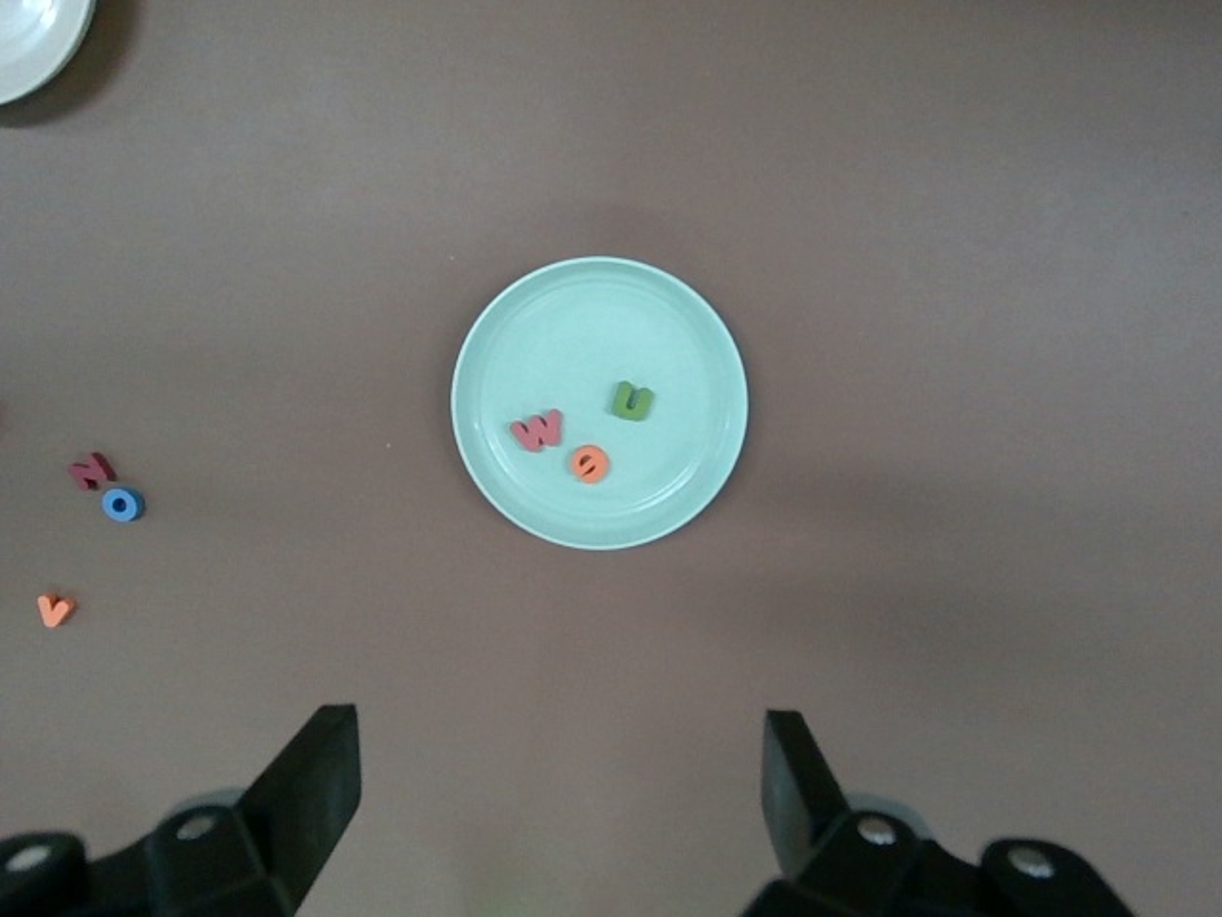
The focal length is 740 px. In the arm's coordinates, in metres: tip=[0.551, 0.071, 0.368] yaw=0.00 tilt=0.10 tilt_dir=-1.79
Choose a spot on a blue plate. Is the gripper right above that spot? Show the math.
Blue plate: at (583, 325)
Where the gripper would land: (605, 438)
Offset right in the picture ≈ -0.014 m
Offset up in the picture ≈ 0.078 m
Picture right, in the arm's axes = (cos(yaw), sin(yaw)) = (cos(0.00), sin(0.00)) = (1.000, 0.000)
Picture up, in the arm's axes = (-sin(yaw), cos(yaw)) = (0.000, 1.000)
Move = offset right × picture right + offset up × picture up = -0.014 × (1.000, 0.000) + 0.078 × (0.000, 1.000) = (-0.014, 0.078) m
Target = tip + move = (0.551, 0.071) + (-0.014, 0.078) = (0.537, 0.149) m
Distance to move = √((-0.014)² + 0.078²) = 0.079 m
Lined up (within 0.02 m)? 0.079 ≥ 0.02, so no
